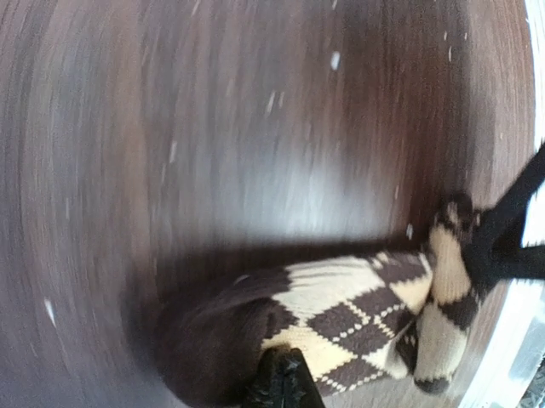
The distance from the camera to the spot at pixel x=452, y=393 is 182 millimetres.
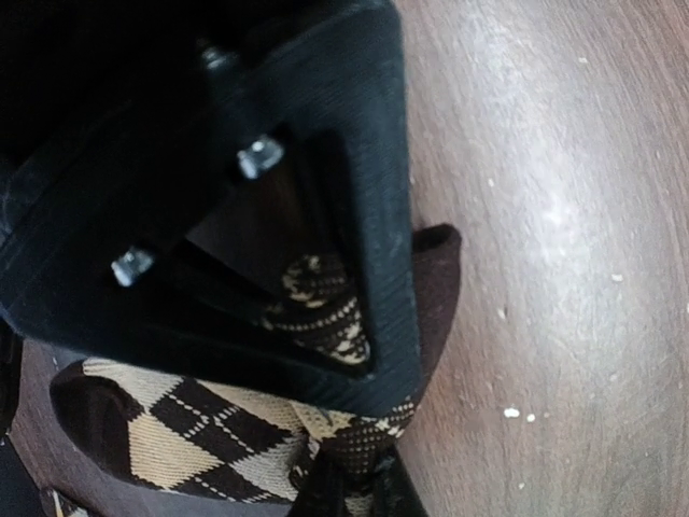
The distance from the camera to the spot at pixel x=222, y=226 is 106 millimetres.
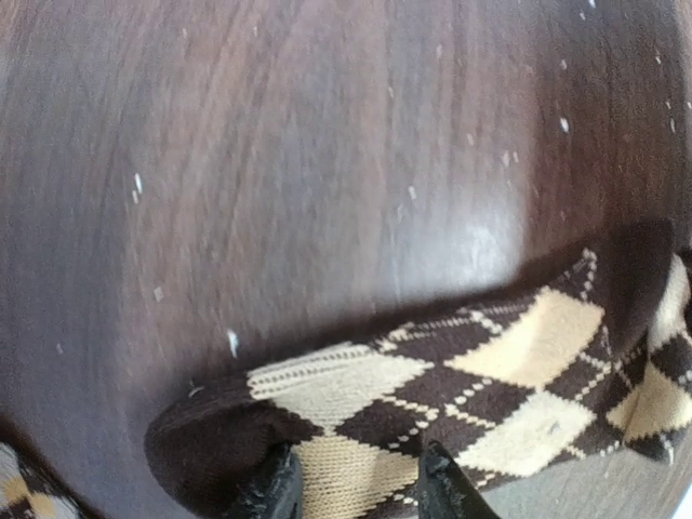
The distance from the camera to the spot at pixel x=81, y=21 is 70 millimetres.
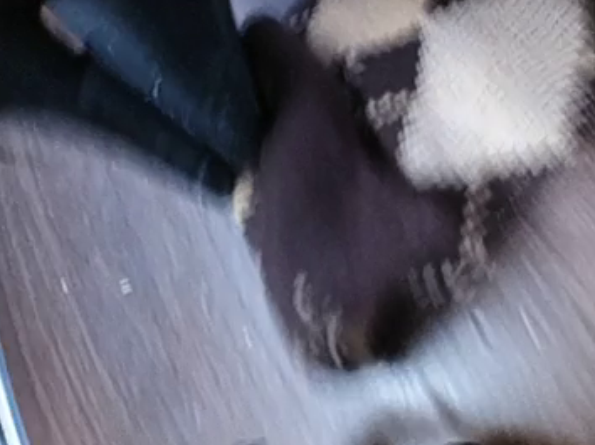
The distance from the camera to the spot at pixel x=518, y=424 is 95 millimetres.
